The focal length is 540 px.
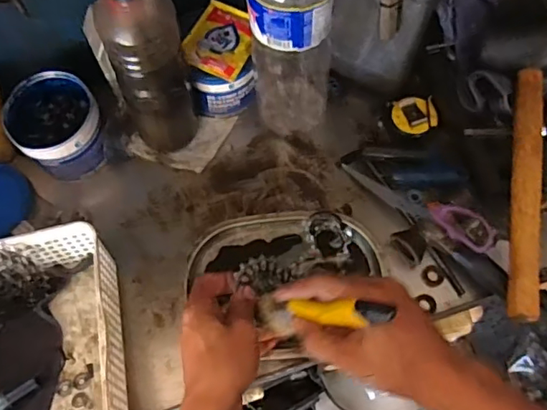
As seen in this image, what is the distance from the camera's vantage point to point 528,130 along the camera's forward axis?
572mm

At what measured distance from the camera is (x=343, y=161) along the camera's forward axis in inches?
25.94

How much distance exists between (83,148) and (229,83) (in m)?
0.183

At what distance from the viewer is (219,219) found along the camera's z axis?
654mm

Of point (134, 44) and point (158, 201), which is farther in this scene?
point (158, 201)

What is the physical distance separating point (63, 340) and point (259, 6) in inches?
15.77

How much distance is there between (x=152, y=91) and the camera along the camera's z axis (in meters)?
0.557

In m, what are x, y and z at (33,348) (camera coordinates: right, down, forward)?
(-0.252, 0.150, 0.579)

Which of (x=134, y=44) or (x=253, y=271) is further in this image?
(x=253, y=271)

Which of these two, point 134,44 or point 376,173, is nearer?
point 134,44

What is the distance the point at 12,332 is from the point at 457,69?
587mm

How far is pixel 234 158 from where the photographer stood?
675 millimetres

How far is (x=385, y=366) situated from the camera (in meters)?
0.418

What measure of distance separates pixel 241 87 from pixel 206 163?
0.105m

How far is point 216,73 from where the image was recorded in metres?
0.610

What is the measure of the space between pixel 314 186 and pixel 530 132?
0.811 ft

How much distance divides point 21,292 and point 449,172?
0.489m

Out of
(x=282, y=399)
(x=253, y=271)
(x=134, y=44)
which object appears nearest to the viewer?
(x=134, y=44)

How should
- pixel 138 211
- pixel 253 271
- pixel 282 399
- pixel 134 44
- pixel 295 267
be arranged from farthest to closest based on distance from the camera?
1. pixel 282 399
2. pixel 138 211
3. pixel 295 267
4. pixel 253 271
5. pixel 134 44

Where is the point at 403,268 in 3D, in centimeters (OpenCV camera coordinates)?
(14.7, 7.1, 62.0)

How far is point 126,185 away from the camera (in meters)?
0.709

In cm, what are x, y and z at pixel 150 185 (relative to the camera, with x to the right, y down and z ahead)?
(-15.9, -2.6, 69.9)

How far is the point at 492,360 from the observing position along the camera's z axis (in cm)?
113.3
